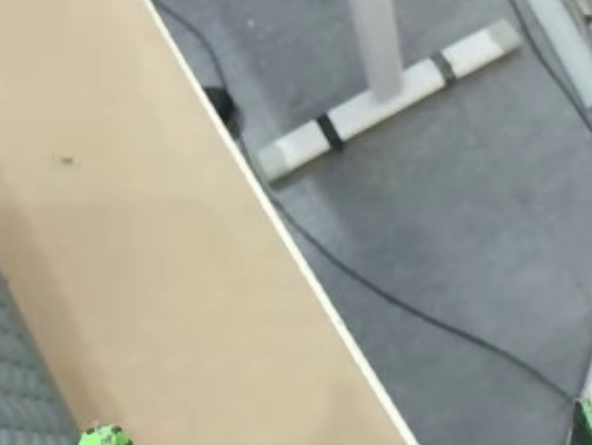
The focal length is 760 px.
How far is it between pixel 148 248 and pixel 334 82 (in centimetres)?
104.4

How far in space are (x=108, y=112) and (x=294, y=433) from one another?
0.18 meters

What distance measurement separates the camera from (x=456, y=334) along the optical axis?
1.17 metres

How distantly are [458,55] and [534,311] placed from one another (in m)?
0.46

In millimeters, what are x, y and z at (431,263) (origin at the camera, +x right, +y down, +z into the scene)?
(217, 65, 1213)

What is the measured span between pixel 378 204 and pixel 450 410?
358 mm

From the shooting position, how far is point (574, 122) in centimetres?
122.8

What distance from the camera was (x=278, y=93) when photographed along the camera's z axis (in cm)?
136.7

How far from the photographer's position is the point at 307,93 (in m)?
1.35

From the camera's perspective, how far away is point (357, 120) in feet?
4.24

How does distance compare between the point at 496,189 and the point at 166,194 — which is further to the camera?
the point at 496,189

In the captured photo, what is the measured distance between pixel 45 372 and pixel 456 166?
3.302 feet

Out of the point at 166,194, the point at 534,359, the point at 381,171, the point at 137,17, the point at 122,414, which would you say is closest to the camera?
the point at 122,414

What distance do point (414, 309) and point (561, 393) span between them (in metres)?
0.27

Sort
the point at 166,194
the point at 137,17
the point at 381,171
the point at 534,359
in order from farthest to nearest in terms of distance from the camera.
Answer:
the point at 381,171 > the point at 534,359 > the point at 137,17 > the point at 166,194

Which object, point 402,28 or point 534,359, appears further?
point 402,28

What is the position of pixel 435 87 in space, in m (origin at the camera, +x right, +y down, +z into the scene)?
(0.237, -0.235, 1.284)

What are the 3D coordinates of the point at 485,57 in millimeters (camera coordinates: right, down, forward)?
(326, -290, 1280)

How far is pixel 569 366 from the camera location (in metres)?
1.12

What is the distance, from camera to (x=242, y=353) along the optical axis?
32.1cm

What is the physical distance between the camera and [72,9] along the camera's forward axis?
0.40 m

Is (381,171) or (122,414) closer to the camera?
(122,414)

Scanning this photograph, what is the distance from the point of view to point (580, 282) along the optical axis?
114.9 cm
